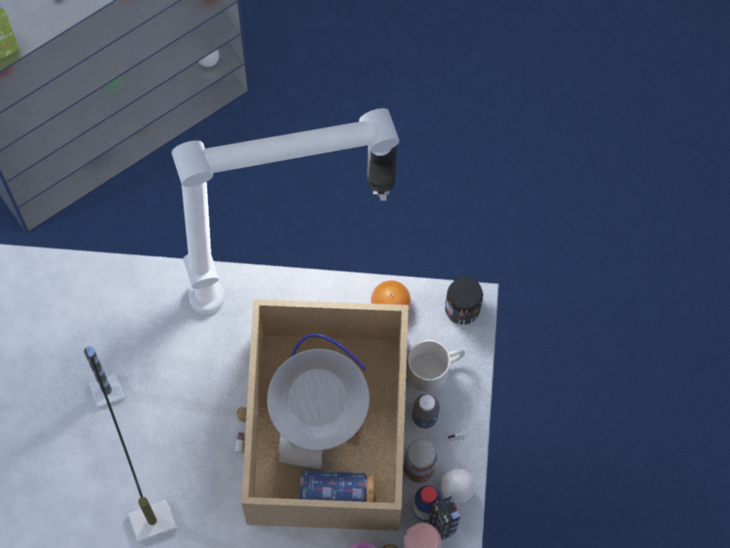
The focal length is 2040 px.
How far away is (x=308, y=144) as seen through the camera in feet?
11.551

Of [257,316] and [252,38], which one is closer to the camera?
[257,316]

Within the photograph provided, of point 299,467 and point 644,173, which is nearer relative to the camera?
point 299,467

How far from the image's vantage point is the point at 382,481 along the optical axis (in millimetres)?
4064

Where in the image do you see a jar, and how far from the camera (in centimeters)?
(463, 300), 406.5 centimeters

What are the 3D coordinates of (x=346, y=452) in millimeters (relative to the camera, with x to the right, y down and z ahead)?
(-36, 355, 4082)

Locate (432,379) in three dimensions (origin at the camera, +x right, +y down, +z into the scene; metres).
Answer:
(0.133, 0.209, 4.034)

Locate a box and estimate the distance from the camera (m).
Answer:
(445,517), 3.853 m

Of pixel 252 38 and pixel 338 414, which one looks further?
pixel 252 38

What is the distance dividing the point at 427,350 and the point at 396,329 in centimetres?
9.6

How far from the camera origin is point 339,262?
503.4cm

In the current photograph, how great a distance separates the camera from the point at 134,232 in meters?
5.053

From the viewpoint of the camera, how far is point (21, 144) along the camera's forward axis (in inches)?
186.27

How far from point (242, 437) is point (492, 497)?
977 mm

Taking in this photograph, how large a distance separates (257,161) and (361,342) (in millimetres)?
760

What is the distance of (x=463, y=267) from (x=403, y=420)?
1.203 metres

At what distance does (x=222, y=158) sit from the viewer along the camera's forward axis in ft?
11.331

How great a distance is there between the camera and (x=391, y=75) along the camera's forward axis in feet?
17.012

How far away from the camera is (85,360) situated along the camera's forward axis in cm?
413.6
